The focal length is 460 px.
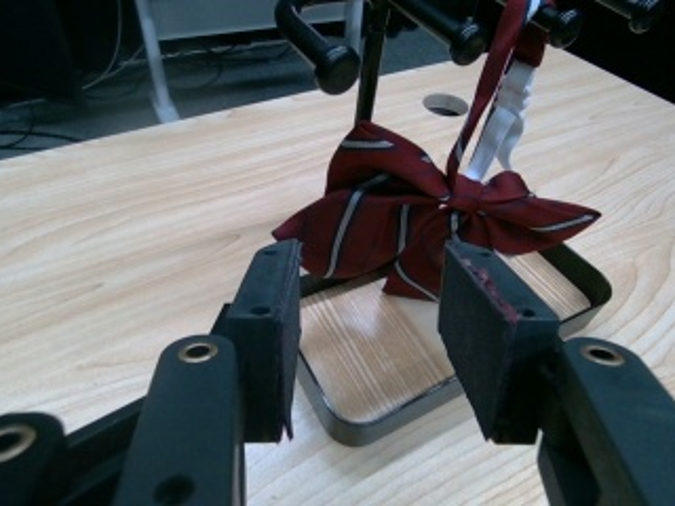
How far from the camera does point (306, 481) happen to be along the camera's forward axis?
226 mm

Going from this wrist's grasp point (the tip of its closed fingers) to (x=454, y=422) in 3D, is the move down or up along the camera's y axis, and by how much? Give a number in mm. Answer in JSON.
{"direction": "down", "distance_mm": 86}

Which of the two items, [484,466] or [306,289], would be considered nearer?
[484,466]

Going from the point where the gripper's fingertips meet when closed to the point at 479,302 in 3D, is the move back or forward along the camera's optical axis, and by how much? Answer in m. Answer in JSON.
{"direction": "back", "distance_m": 0.030}

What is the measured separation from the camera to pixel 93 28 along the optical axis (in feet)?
5.359

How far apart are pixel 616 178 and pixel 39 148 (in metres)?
1.586

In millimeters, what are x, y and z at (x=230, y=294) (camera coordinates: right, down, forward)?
(-70, 27, 301)

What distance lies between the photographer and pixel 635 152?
0.454 meters

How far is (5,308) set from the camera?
280mm

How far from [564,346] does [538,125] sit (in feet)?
1.529

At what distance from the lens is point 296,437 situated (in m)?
0.240

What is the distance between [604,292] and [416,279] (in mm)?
125

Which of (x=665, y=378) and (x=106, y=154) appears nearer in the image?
(x=665, y=378)

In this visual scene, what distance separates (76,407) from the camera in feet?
0.793

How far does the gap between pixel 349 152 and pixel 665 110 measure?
1.628ft

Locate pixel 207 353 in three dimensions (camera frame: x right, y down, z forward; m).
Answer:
(-0.020, 0.015, 0.070)

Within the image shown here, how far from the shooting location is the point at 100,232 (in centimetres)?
33.0

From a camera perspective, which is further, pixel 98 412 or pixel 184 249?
pixel 184 249

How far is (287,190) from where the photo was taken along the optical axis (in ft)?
1.240

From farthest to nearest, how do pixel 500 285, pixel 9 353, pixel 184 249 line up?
pixel 184 249
pixel 9 353
pixel 500 285

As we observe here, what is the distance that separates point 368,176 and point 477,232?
6.7 cm

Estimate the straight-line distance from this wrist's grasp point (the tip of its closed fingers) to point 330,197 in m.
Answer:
0.114

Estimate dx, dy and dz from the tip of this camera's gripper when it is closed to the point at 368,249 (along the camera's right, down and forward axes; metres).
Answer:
(0.009, -0.009, 0.130)

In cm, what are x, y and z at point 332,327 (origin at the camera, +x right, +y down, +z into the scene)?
(-0.3, 4.5, 27.7)

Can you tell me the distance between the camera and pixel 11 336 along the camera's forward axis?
0.876 ft

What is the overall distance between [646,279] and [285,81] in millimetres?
1701

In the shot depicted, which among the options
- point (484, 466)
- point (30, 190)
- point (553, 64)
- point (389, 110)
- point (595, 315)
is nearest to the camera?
point (484, 466)
